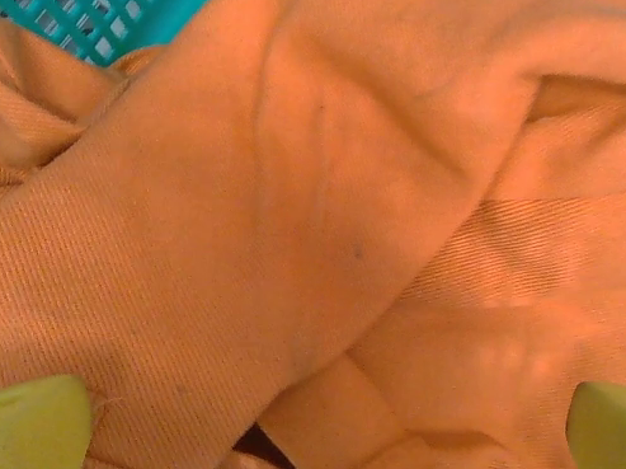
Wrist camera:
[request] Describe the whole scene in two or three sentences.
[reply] A close-up view shows folded and crumpled orange cloth filling most of the frame. Part of a teal plastic item with a grid of holes shows at the top left. Two yellow-green gripper tips poke in at the lower left and lower right edges.
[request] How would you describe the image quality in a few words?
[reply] Slightly soft and grainy, but clear enough
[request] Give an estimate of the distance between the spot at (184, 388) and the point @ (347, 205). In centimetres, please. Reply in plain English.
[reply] I'd say 6.4 centimetres.
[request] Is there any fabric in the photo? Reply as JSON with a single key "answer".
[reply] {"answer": "yes"}
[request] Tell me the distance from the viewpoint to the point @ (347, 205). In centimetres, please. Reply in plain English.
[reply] I'd say 14.1 centimetres.
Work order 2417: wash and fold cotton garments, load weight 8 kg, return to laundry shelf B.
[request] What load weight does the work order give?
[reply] The work order gives a load weight of 8 kg.
